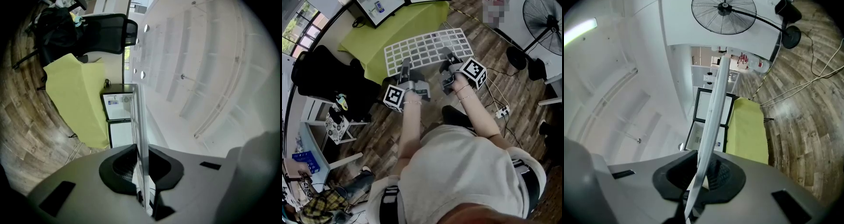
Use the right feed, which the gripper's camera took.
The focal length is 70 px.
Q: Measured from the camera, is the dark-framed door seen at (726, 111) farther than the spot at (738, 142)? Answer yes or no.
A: Yes
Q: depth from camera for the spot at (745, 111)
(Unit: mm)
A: 827 mm
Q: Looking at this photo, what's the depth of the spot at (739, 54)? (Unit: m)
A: 1.694 m
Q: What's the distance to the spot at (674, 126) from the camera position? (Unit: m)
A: 4.048 m
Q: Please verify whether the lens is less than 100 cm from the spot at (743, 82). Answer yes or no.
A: No
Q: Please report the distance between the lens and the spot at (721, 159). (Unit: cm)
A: 7.2 cm
